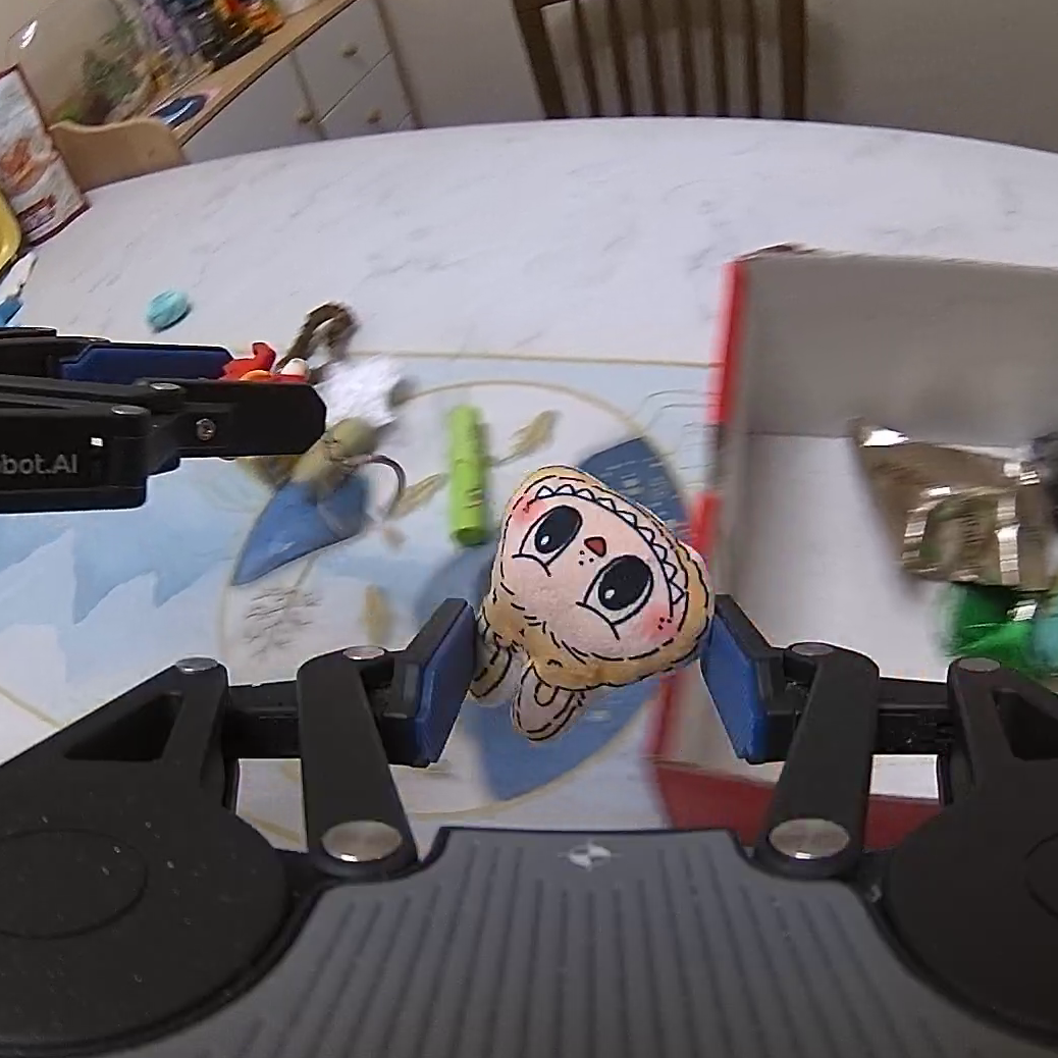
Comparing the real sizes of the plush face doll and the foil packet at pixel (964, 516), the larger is the foil packet.
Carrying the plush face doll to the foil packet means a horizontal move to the right in the frame.
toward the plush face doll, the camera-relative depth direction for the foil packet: closer
